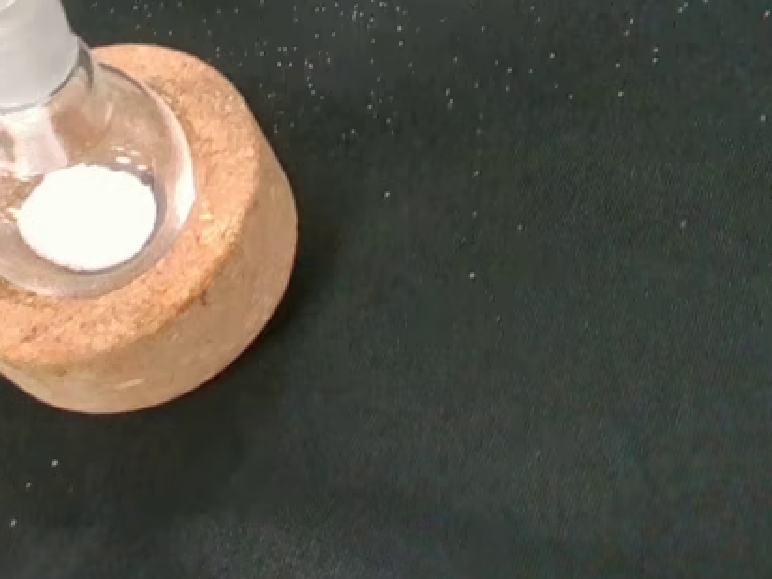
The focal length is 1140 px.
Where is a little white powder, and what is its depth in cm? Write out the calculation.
Pixel: (87, 216)
Opposite edges: (41, 182), (137, 251)
Size in the image = sqrt((137 - 41)**2 + (251 - 182)**2) = 118 px
True size ~ 2.3 cm
Depth = focal length * true size / size in the image = 1140 * 2.3 / 118 = 22.2 cm
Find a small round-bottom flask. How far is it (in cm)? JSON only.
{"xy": [59, 148], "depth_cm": 21.5}
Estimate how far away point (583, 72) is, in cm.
25.7
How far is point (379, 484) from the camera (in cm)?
22.0
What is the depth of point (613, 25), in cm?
26.1
